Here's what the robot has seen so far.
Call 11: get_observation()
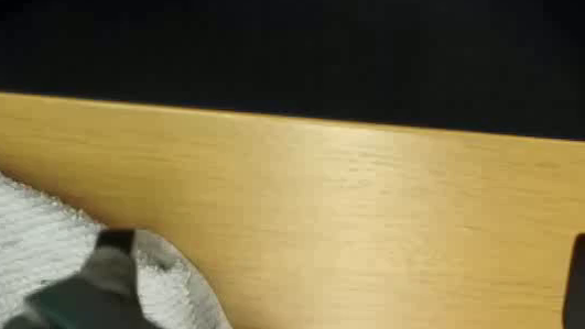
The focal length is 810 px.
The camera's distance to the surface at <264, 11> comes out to 136 cm.
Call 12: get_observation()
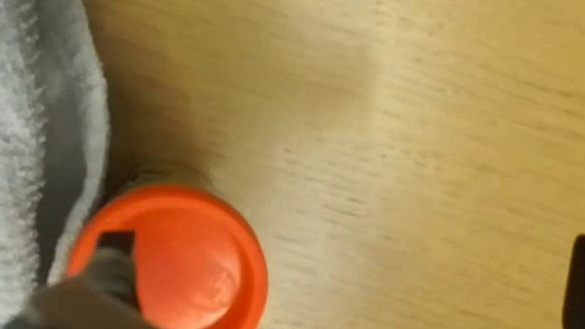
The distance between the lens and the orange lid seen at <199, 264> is 20 cm.
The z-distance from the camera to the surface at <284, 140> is 26 cm.
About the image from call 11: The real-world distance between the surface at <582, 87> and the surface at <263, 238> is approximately 123 cm.
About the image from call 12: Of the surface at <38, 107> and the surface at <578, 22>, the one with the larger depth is the surface at <578, 22>.
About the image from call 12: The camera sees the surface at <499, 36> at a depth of 26 cm.
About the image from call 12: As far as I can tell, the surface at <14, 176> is 21 cm from the camera.
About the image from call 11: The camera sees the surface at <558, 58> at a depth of 147 cm.
